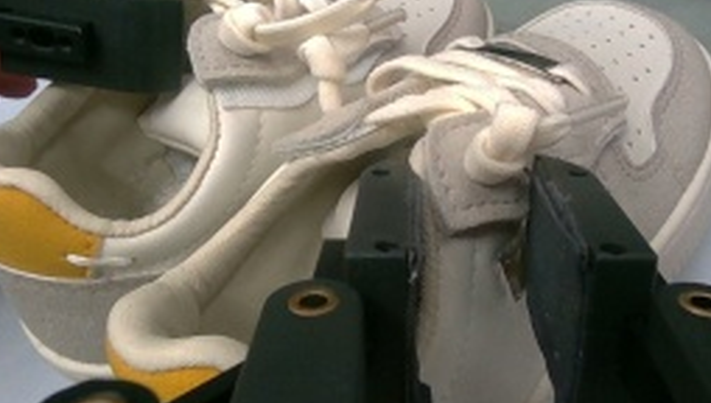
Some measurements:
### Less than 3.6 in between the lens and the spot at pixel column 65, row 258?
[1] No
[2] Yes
[1] No

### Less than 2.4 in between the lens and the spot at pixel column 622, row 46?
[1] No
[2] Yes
[1] No

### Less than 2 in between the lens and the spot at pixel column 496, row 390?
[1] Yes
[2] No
[2] No

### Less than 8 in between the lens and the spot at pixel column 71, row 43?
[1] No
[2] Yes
[2] Yes

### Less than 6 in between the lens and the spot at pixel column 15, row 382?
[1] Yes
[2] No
[2] No

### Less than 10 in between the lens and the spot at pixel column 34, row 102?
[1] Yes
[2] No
[1] Yes

